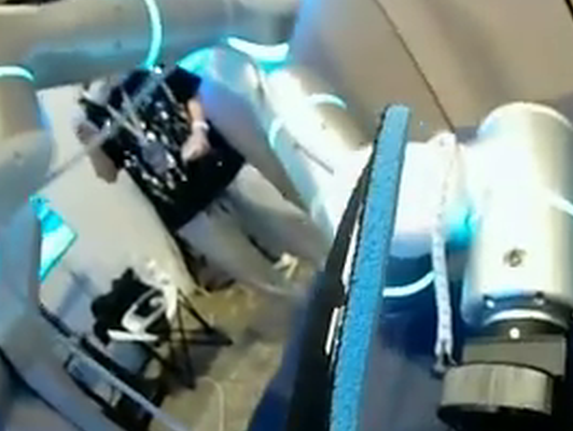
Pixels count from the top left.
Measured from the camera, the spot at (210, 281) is 320 centimeters away.
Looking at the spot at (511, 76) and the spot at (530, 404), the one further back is the spot at (511, 76).
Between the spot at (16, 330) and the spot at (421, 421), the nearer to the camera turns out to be the spot at (421, 421).
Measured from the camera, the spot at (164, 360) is 260 centimeters away.
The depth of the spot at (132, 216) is 299 centimeters.
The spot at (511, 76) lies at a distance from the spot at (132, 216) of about 245 centimeters.
